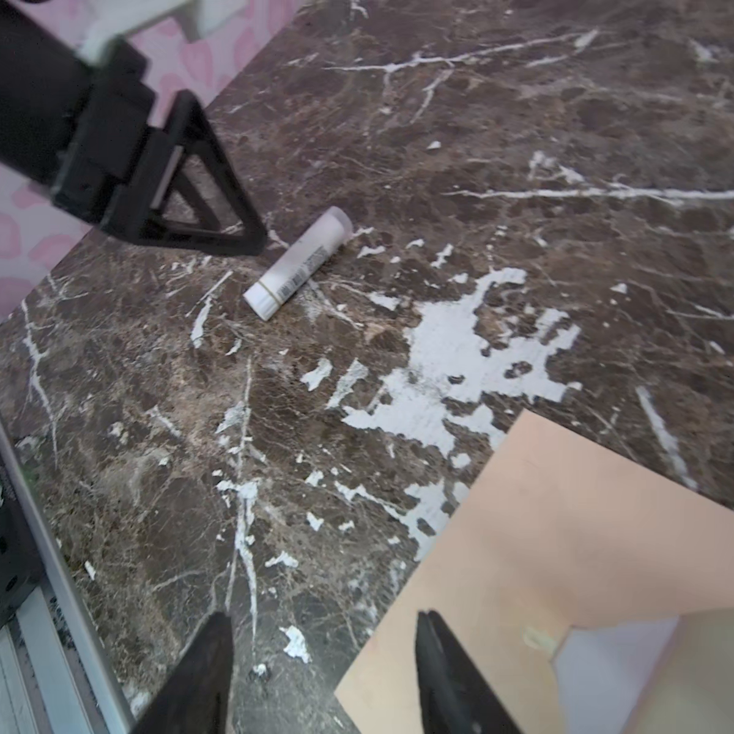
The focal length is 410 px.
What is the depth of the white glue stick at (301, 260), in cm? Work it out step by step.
Real size ≈ 9.9 cm
Edges: (253, 310), (346, 215)
Size in pixels = sqrt((346 - 253)^2 + (310 - 215)^2) = 133 px
Depth = focal length * real size / size in pixels = 410 * 9.9 / 133 = 30.5 cm
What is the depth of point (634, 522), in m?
0.174
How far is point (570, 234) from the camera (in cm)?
25.7
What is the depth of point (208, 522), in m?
0.260
